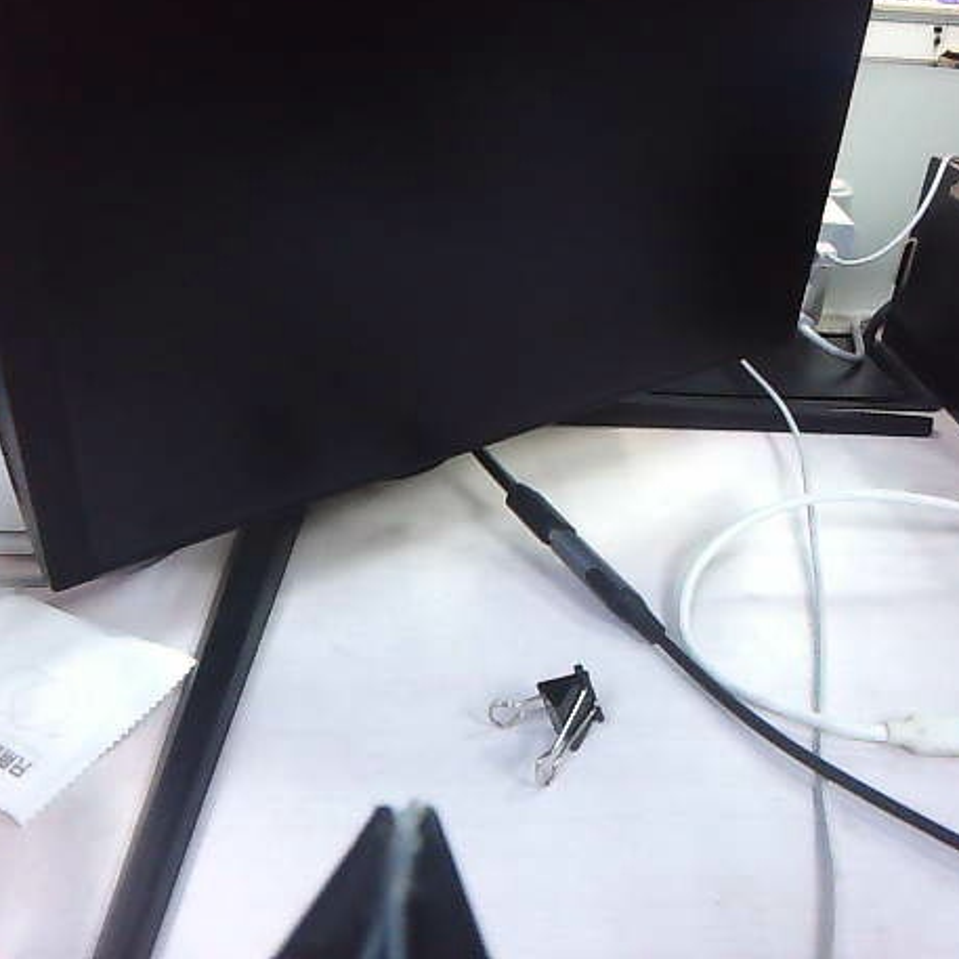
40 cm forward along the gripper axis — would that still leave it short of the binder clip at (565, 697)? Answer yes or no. no
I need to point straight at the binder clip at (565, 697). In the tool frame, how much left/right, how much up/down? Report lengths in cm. right by 2.8 cm, down by 13.4 cm
